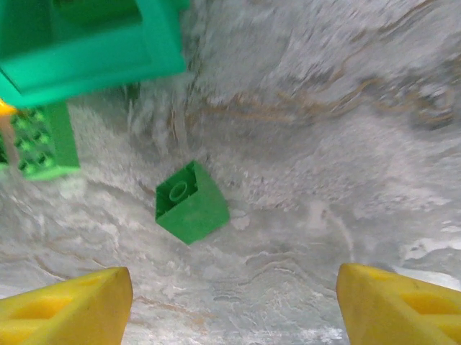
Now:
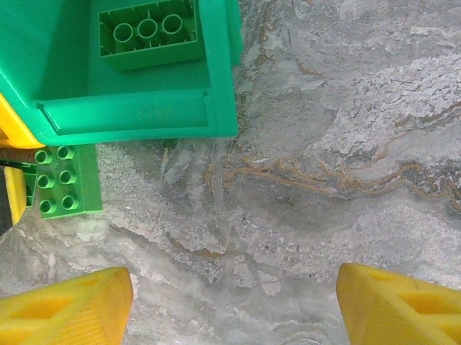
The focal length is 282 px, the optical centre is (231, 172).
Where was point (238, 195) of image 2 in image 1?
[200, 135]
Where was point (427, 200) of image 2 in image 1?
[390, 114]
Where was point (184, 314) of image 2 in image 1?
[161, 256]
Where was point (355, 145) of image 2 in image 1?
[311, 68]
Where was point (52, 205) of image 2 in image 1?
[29, 165]
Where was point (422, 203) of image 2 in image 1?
[385, 118]
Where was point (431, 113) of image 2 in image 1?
[387, 23]
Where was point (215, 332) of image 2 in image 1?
[191, 270]
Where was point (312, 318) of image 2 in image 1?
[282, 247]
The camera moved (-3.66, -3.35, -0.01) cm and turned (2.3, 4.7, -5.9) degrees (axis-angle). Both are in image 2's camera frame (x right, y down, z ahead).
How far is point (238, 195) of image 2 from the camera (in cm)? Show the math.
Same point in image 1: (200, 135)
Lens distortion: small
Corrected for the turn = (200, 135) rotated by (-2.3, -4.7, 5.9) degrees = (180, 142)
Shift in x = 180 - 238 = -58 px
Pixels from centre = 180 - 231 = -51 px
Depth = (focal length × move right - pixels from centre × move ahead) / shift = (282 × (-3.66) - (-51) × (-0.01)) / (-58) = (-1032.12 - 0.51) / (-58) = -1032.63 / (-58) = 17.8 cm
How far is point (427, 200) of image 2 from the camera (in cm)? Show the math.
Same point in image 1: (390, 114)
Lens distortion: small
Corrected for the turn = (390, 114) rotated by (-2.3, -4.7, 5.9) degrees = (364, 143)
Shift in x = 364 - 427 = -63 px
Pixels from centre = 364 - 231 = 133 px
Depth = (focal length × move right - pixels from centre × move ahead) / shift = (282 × (-3.66) - 133 × (-0.01)) / (-63) = (-1032.12 - (-1.33)) / (-63) = -1030.79 / (-63) = 16.4 cm
